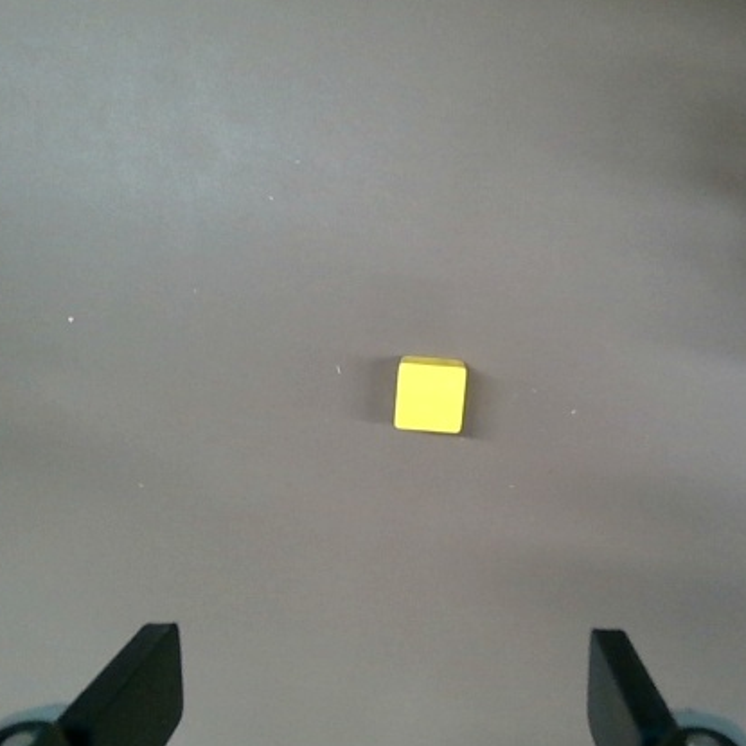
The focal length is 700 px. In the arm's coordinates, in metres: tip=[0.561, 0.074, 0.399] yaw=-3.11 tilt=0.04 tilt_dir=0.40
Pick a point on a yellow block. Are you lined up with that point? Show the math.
Yellow block: at (430, 381)
Where the gripper would land: (435, 410)
Gap right in the picture ≈ -0.003 m
Gap up in the picture ≈ 0.021 m
Picture right, in the arm's axes = (cos(yaw), sin(yaw)) = (cos(-3.11), sin(-3.11)) = (-1.000, -0.032)
Picture up, in the arm's axes = (-sin(yaw), cos(yaw)) = (0.032, -1.000)
Move = gap right × picture right + gap up × picture up = -0.003 × (-1.000, -0.032) + 0.021 × (0.032, -1.000) = (0.004, -0.021) m
Goal = tip + move = (0.561, 0.074) + (0.004, -0.021) = (0.565, 0.053) m
Length of the move = √(0.004² + (-0.021)²) = 0.021 m
Lined up (within 0.02 m)? 0.021 ≥ 0.02, so no
